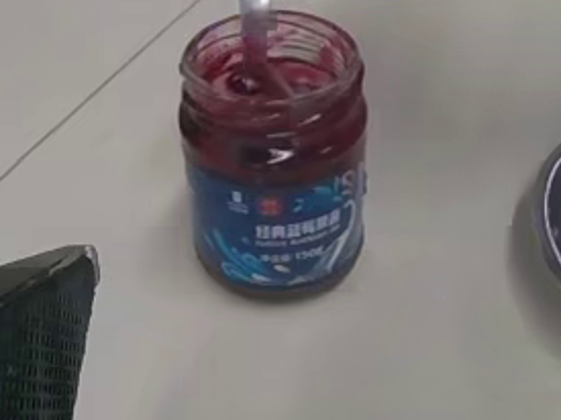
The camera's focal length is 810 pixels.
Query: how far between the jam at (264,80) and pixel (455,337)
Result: Just about 10.0cm.
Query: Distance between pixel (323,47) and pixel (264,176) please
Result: Just about 4.6cm.
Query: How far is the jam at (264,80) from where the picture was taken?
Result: Roughly 24.2cm.
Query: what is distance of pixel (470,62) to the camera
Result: It's about 37.3cm away.
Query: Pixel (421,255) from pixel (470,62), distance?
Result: Looks like 12.9cm.
